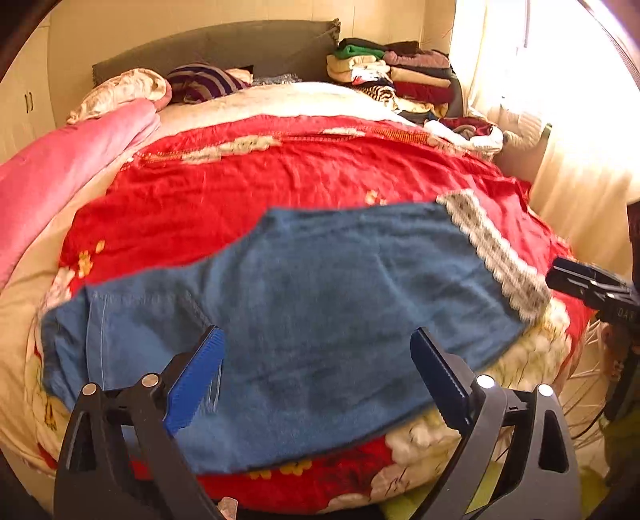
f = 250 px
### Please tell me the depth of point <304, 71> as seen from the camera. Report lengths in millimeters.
1534 mm.

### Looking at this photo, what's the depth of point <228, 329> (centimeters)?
17.5 cm.

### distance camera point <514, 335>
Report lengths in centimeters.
18.4 cm.

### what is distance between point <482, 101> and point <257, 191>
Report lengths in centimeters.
185.1 cm.

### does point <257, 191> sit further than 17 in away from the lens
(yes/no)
No.

